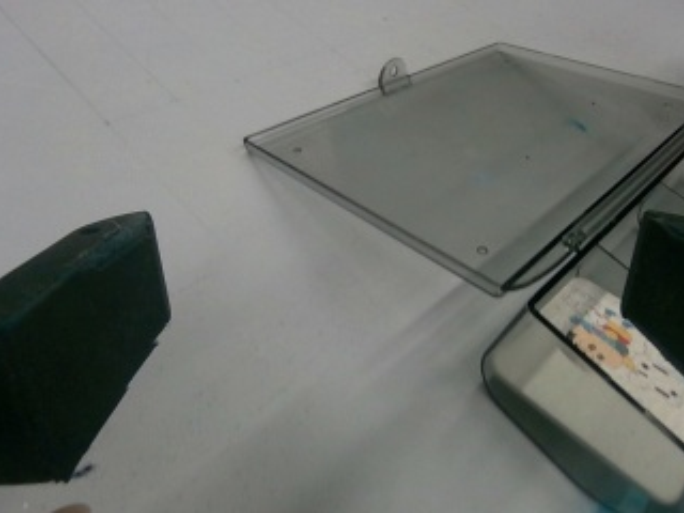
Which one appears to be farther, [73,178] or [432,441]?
[73,178]

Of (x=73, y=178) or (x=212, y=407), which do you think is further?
(x=73, y=178)

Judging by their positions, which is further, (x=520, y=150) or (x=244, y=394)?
(x=520, y=150)

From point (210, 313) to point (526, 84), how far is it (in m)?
0.221

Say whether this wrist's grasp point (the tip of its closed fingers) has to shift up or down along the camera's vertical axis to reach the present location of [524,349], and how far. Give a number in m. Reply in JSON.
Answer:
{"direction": "down", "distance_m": 0.030}

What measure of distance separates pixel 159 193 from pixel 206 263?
1.43 inches

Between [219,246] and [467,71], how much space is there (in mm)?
180

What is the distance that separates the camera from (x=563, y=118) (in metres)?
0.248

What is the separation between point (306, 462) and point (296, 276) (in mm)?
61

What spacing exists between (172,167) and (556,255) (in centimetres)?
14.2

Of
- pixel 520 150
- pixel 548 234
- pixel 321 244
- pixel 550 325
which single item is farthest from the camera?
pixel 520 150

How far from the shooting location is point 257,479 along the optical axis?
12.4 cm

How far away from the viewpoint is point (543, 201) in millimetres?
206

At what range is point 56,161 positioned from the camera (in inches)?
6.93

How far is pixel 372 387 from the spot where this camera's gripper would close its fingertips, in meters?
0.058

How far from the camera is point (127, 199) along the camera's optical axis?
0.561ft

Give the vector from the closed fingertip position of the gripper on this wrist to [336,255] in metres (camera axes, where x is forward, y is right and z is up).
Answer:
(0.063, -0.014, -0.004)

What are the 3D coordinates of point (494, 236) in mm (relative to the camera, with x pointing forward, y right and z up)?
(189, 63, 8)

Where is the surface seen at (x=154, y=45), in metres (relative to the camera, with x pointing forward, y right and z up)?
(0.225, -0.089, 0.100)

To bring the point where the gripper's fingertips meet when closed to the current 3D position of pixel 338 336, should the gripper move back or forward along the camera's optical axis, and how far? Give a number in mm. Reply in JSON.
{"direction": "forward", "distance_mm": 45}

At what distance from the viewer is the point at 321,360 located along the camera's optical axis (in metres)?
0.146

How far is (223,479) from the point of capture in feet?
0.403

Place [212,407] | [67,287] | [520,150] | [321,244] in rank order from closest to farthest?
1. [67,287]
2. [212,407]
3. [321,244]
4. [520,150]

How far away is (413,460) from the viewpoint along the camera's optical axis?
132 millimetres

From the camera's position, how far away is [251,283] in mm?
158

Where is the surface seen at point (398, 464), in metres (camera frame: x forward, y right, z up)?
(0.131, 0.016, -0.059)
